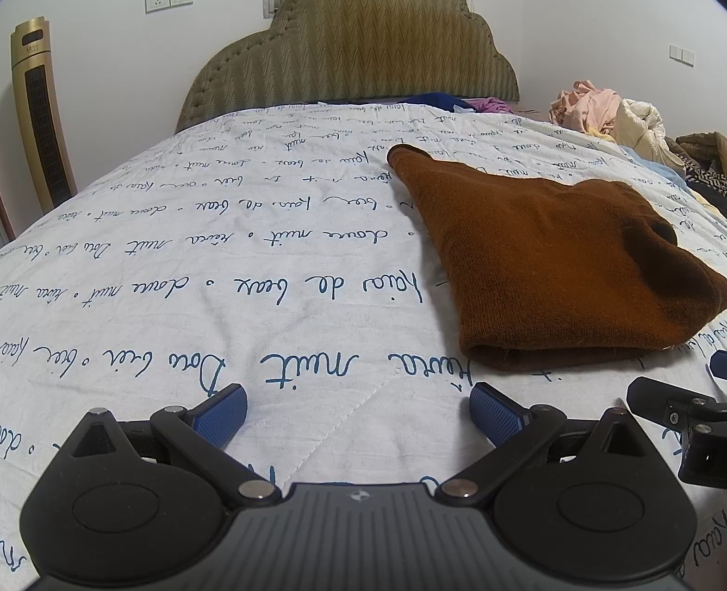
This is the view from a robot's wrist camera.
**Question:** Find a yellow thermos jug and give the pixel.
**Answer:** not found

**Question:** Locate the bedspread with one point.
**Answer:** (187, 283)

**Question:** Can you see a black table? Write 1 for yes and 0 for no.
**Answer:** 0

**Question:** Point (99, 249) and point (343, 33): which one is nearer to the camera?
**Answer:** point (99, 249)

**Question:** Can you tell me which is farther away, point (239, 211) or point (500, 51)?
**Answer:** point (500, 51)

